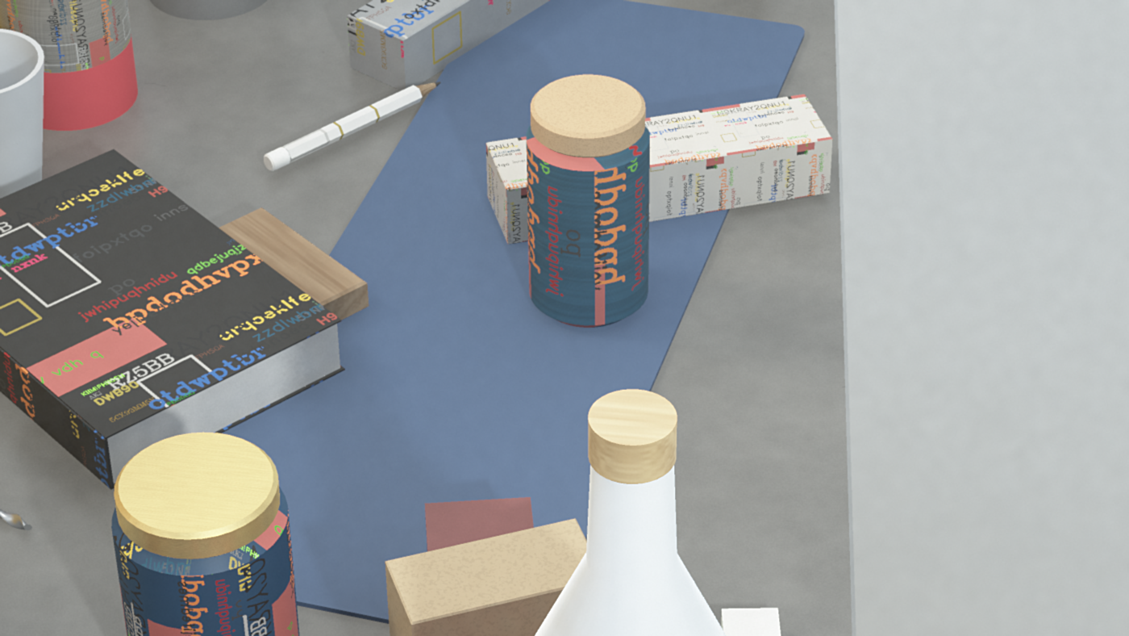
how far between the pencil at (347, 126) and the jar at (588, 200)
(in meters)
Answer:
It's about 0.25 metres.
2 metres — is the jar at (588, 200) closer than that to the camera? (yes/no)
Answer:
yes
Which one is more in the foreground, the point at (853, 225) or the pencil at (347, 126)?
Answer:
It looks like the pencil at (347, 126) is nearer.
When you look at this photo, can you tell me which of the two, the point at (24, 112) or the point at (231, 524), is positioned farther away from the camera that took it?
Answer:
I'd go with the point at (24, 112).
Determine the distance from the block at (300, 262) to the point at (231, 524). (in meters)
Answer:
I'd say 0.33 metres.
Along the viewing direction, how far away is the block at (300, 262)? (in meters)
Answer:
1.49 metres, roughly.
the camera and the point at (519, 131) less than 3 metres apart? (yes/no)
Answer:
yes
